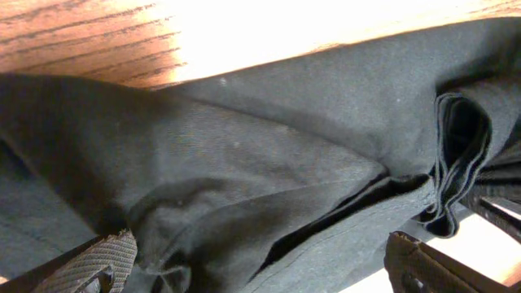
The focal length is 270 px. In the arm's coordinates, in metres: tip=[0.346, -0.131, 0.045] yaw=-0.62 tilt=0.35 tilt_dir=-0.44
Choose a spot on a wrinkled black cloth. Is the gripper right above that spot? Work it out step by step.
Wrinkled black cloth: at (261, 166)
Going straight down, the gripper lands at: (234, 190)
Gap right in the image: about 0.014 m
Gap up in the image: about 0.009 m
Image right, in the arm's axes = (cos(yaw), sin(yaw)) = (cos(-0.62), sin(-0.62)) = (0.814, -0.581)
Image up, in the arm's axes = (-sin(yaw), cos(yaw)) = (0.581, 0.814)
Move = gap right * image right + gap up * image up = 0.014 * (0.814, -0.581) + 0.009 * (0.581, 0.814) = (0.017, -0.001) m
Target = tip + move = (0.346, -0.131) + (0.017, -0.001) = (0.363, -0.132) m
Distance to move = sqrt(0.017^2 + (-0.001)^2) = 0.017 m
Lined up (within 0.02 m)? 0.017 < 0.02, so yes
